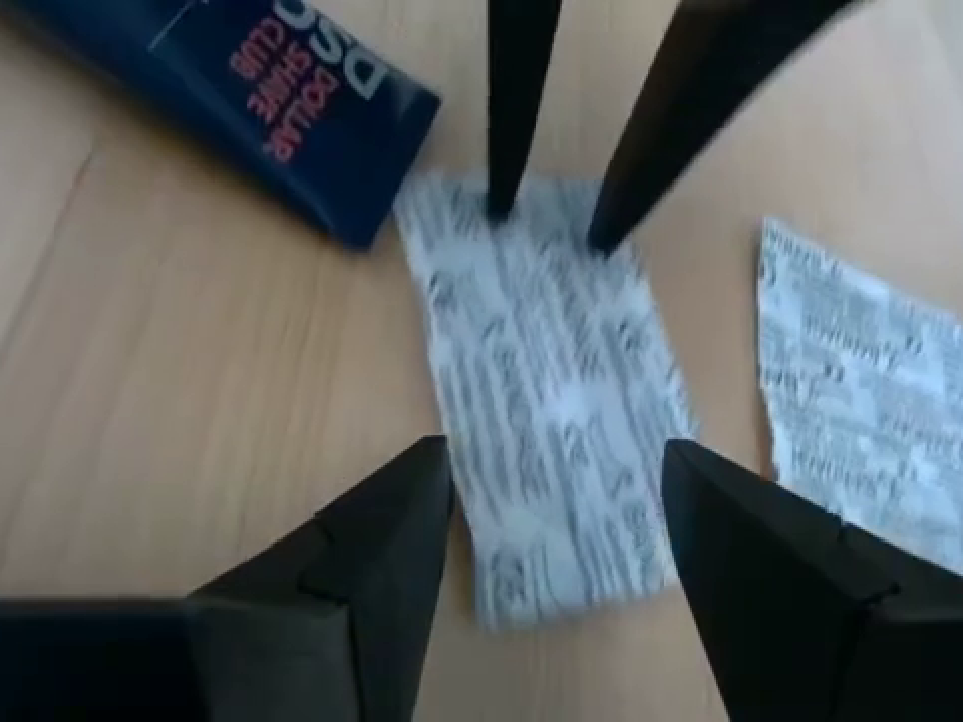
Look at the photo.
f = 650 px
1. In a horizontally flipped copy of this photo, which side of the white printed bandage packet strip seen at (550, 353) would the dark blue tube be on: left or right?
right
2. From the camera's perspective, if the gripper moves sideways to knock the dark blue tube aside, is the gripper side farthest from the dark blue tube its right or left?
right
